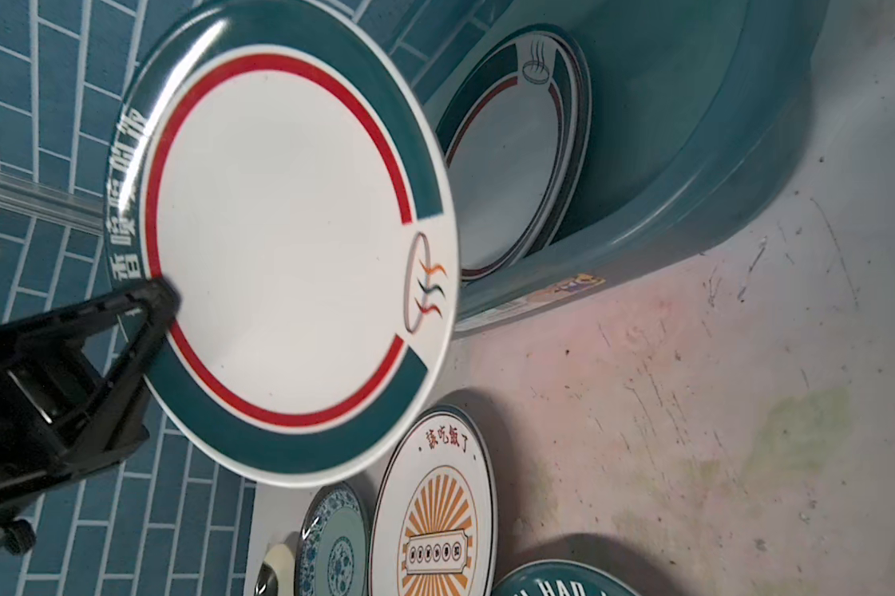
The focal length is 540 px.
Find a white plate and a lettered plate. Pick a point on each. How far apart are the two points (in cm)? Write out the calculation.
White plate: pixel (435, 516), depth ~ 40.2 cm
Lettered plate: pixel (280, 200), depth ~ 21.9 cm
Offset in the image plane ~ 17.9 cm
Depth offset = 40.2 - 21.9 = 18.3 cm
Distance = sqrt(offset in the image plane**2 + depth offset**2) = sqrt(17.9**2 + 18.3**2) = 25.6 cm
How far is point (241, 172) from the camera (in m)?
0.225
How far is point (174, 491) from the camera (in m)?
0.779
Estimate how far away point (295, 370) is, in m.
0.226
